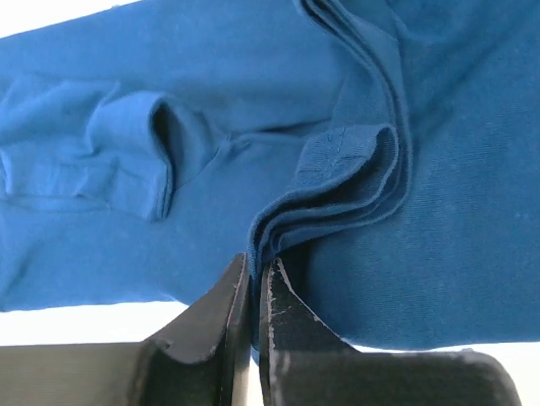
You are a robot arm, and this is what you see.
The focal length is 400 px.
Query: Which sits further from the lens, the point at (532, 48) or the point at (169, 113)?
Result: I'd go with the point at (169, 113).
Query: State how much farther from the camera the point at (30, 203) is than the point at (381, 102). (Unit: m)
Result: Roughly 0.133 m farther from the camera.
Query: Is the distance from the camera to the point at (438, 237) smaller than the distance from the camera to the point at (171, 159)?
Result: Yes
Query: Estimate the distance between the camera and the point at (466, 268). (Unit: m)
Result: Roughly 0.150 m.
